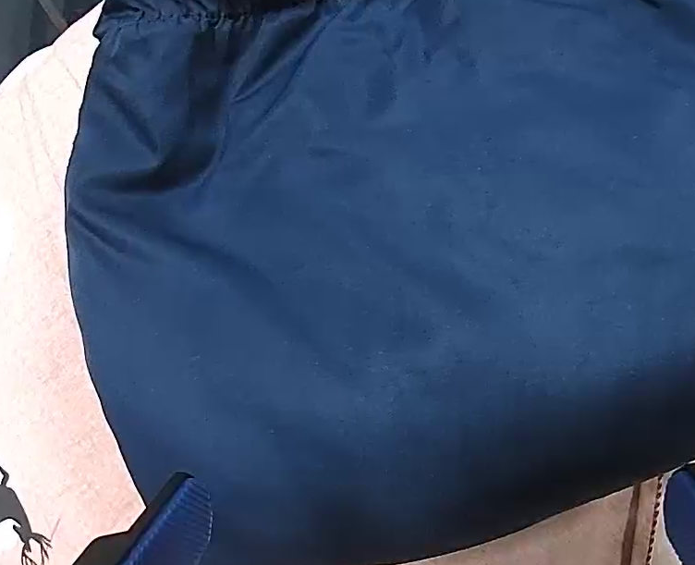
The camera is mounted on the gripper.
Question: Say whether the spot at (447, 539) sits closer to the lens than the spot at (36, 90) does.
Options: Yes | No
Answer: Yes

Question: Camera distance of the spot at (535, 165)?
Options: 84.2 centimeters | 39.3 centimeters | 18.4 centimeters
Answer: 18.4 centimeters

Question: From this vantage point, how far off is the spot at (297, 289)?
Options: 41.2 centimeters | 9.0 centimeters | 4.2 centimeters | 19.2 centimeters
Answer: 19.2 centimeters

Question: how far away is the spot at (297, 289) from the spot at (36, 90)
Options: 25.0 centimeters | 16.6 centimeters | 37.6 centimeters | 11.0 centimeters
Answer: 37.6 centimeters

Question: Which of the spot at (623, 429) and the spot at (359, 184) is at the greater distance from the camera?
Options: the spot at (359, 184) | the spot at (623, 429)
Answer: the spot at (359, 184)

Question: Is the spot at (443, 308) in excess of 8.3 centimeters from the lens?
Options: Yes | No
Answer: Yes

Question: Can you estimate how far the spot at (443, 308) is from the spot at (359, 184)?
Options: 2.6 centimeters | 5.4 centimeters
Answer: 5.4 centimeters

